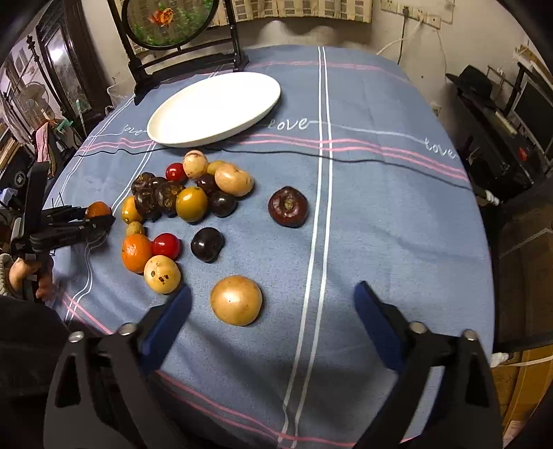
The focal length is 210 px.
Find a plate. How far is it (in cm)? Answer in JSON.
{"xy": [216, 108], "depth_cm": 35.7}
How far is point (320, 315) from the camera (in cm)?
17.3
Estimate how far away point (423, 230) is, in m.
0.191
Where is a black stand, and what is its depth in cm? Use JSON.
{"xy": [147, 81], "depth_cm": 48.2}
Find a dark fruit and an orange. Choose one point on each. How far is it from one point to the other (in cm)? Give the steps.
Dark fruit: at (208, 242), depth ≈ 20.2 cm
Orange: at (137, 251), depth ≈ 19.3 cm
Difference in the image plane ≈ 8.3 cm
Depth difference = 20.2 − 19.3 = 0.9 cm
Total distance = √(difference in the image plane² + depth difference²) = √(8.3² + 0.9²) = 8.3 cm
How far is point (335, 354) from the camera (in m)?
0.155
